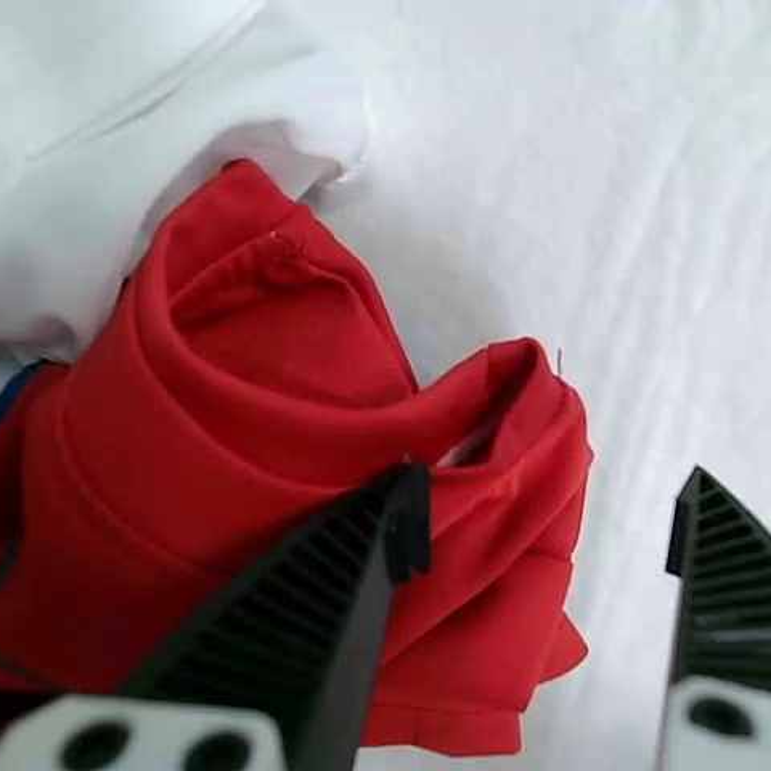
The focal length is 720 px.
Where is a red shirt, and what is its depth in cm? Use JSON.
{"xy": [269, 466], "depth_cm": 11.4}
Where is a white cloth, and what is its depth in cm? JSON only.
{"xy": [110, 130], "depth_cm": 12.9}
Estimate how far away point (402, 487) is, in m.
0.117
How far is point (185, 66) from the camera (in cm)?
14.2
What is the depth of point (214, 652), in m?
0.089
